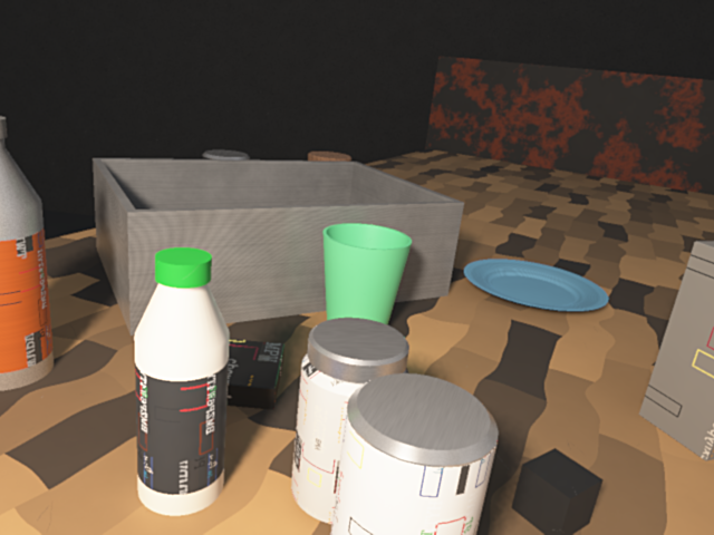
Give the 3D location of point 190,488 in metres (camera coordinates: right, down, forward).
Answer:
(-0.097, 0.129, 0.329)

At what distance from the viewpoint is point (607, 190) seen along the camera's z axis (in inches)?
64.63

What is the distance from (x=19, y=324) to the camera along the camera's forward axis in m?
0.418

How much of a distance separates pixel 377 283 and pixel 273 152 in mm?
2403

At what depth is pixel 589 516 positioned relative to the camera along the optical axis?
366mm

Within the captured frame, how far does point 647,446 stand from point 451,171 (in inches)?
50.55

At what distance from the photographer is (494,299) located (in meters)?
0.729

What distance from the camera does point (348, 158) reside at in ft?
2.966

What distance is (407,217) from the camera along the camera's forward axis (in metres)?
0.648

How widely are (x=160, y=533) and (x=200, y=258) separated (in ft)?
0.521

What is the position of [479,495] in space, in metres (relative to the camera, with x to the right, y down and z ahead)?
(0.051, 0.095, 0.240)

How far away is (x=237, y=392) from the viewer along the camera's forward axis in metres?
0.439

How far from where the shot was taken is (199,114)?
9.157 feet

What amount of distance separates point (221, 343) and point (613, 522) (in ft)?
0.904

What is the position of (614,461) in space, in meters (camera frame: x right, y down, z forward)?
(0.192, 0.146, 0.436)

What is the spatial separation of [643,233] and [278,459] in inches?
40.16

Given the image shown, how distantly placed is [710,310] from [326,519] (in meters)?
0.325

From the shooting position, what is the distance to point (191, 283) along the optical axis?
0.298 m
